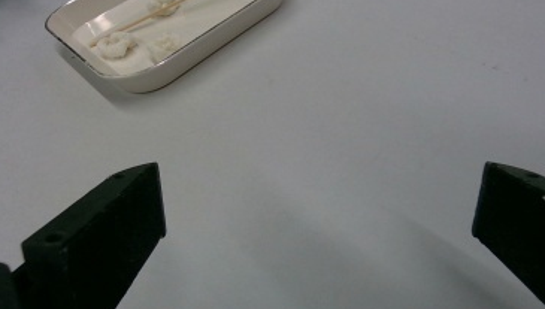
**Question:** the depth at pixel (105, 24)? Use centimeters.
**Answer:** 26.6

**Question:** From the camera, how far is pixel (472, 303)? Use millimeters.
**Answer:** 97

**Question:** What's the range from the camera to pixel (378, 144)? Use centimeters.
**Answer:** 14.2

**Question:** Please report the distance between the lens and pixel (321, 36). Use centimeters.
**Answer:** 20.3

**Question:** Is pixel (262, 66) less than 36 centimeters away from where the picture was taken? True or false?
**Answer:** True.

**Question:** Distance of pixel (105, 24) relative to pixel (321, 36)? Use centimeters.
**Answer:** 18.1

